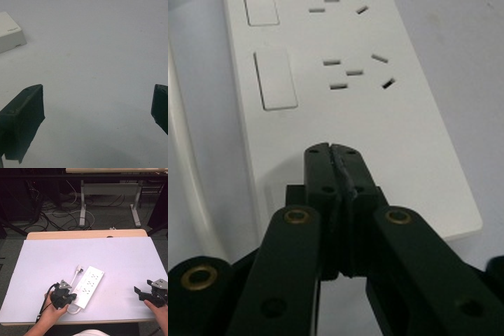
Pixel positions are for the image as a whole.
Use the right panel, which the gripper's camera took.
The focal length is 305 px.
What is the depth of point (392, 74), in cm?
13.3
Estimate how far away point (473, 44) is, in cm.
18.8
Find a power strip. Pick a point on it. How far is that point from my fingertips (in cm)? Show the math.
Where the fingertips would meet: at (336, 173), depth ≈ 11.2 cm
Power strip: at (403, 140), depth ≈ 12.0 cm
Forward = object depth - fingertip depth = 12.0 - 11.2 = 0.8 cm
Right of the fingertips ≈ 2.8 cm
Down from the fingertips ≈ -1.3 cm
Distance = sqrt(forward^2 + right^2 + down^2) = sqrt(0.8^2 + 2.8^2 + (-1.3)^2) = 3.2 cm
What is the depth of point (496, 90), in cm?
17.7
